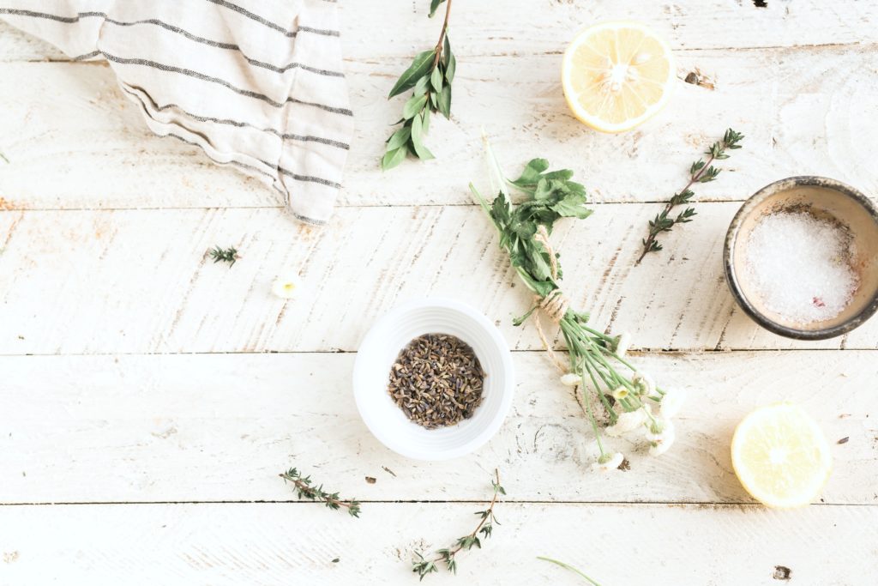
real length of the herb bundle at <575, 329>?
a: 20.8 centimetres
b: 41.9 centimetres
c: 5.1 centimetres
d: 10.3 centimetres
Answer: a
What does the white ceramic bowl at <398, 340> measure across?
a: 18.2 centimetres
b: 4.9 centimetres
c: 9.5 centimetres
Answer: c
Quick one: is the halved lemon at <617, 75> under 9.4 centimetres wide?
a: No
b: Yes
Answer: b
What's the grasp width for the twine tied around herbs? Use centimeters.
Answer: 2.0 centimetres
